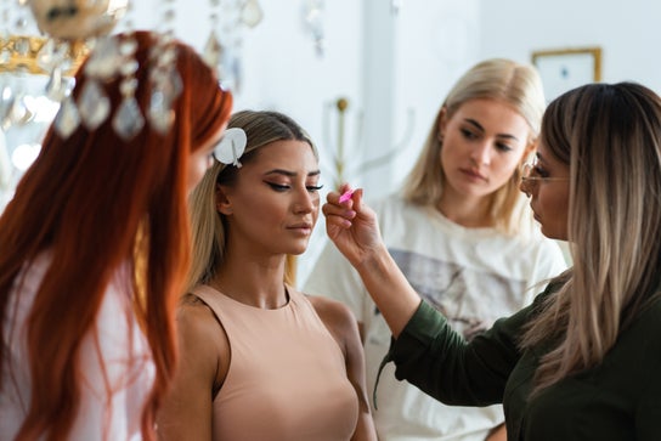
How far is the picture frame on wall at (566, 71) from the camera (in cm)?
469.9
